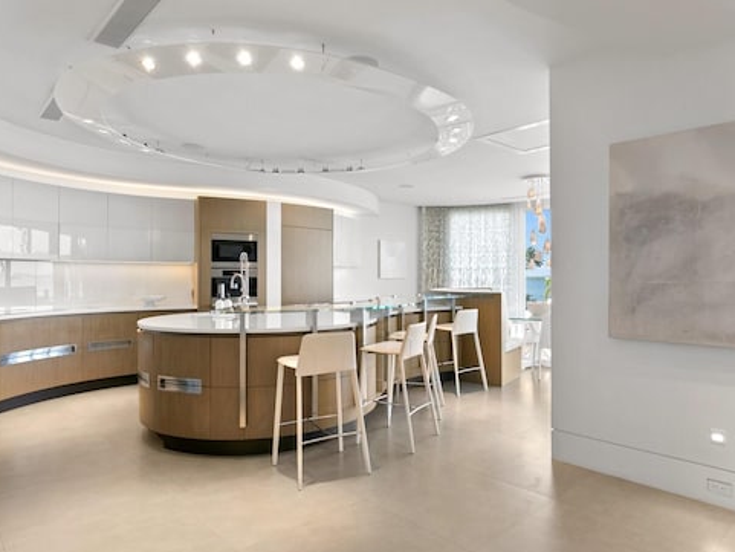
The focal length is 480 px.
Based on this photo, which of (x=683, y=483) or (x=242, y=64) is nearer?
(x=683, y=483)

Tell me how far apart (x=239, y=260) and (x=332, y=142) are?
2.48 metres

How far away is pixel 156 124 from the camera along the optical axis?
15.6 ft

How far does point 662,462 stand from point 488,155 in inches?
149

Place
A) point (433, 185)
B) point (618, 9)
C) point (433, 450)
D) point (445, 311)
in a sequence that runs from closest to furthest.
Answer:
point (618, 9)
point (433, 450)
point (445, 311)
point (433, 185)

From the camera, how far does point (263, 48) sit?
9.94 feet

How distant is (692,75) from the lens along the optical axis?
8.87 feet

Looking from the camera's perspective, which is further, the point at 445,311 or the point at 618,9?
the point at 445,311

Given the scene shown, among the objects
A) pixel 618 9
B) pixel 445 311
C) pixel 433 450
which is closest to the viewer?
pixel 618 9

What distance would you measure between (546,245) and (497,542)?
5869mm

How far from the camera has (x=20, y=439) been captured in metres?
4.18

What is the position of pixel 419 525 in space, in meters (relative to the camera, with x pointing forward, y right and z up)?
(2.52, 0.28, -1.31)

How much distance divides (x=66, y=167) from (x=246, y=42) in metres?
3.62

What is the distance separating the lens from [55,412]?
5047 mm

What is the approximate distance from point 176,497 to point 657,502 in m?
2.84

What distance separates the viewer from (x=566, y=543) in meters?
2.28

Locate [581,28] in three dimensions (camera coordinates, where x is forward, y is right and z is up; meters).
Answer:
(2.58, 1.19, 1.37)

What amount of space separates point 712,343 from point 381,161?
4.25 meters

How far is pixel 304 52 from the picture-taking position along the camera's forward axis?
307 centimetres

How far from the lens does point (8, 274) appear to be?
5.68 m

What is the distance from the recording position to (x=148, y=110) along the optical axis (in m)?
4.38

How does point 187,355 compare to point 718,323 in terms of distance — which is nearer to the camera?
point 718,323

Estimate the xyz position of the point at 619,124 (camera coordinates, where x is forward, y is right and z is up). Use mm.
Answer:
(3038, 1661, 995)
